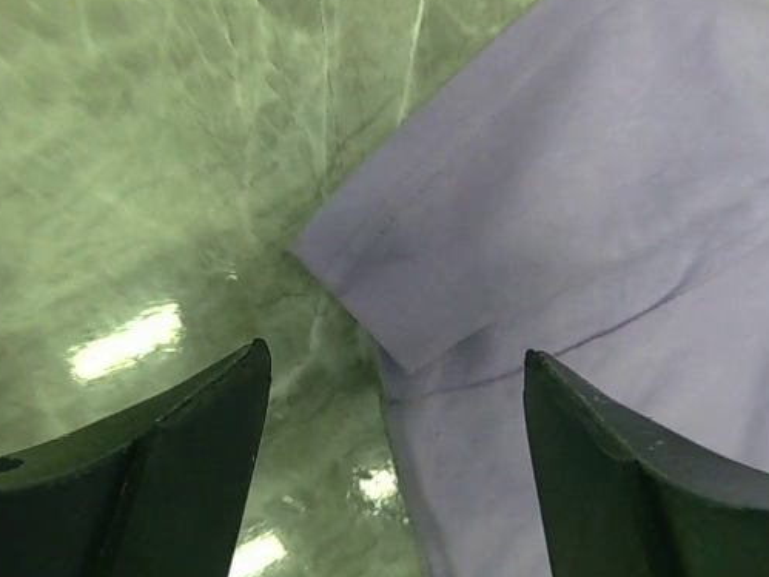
- Which side edge, right or left, could the cloth at (648, 193) reach with the shorter sideways trip?
Options: left | right
- right
- Of two statements, 'the cloth at (648, 193) is left of the centre' and 'the cloth at (648, 193) is right of the centre', which is false, the first or the second?
Options: the first | the second
- the first
